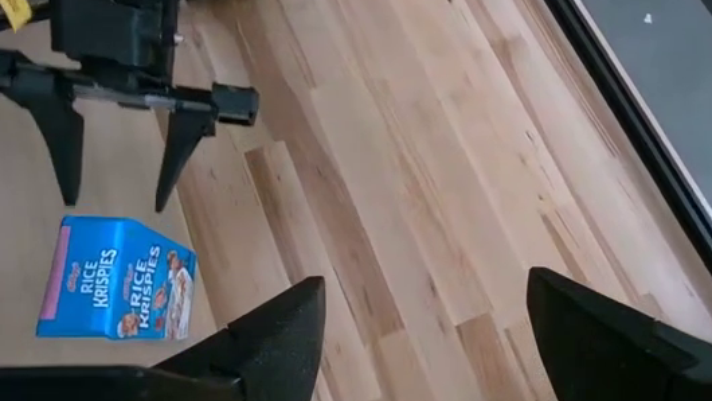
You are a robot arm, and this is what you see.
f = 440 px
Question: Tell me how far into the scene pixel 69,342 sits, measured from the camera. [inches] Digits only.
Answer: 15

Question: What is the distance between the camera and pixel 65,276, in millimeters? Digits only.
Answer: 269

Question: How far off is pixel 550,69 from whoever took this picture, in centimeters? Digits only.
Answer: 51

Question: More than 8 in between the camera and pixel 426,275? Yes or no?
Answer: yes

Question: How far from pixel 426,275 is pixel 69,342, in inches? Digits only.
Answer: 13

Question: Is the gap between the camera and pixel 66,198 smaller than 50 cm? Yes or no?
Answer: yes

